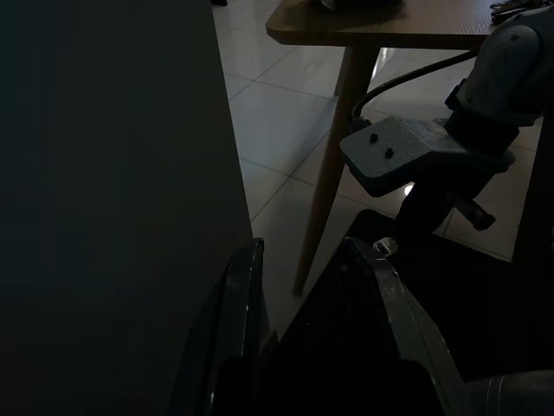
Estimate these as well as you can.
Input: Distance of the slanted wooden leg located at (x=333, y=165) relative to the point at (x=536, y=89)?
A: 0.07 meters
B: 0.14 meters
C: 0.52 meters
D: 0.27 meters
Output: C
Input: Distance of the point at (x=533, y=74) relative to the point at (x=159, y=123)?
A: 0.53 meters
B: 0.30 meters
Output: B
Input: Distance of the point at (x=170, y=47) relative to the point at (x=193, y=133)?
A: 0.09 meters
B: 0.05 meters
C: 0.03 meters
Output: A
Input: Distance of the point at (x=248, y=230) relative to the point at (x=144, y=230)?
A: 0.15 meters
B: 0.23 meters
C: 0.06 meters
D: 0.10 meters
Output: B
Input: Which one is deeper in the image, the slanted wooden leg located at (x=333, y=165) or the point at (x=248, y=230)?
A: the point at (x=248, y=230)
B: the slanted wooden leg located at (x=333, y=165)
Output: B
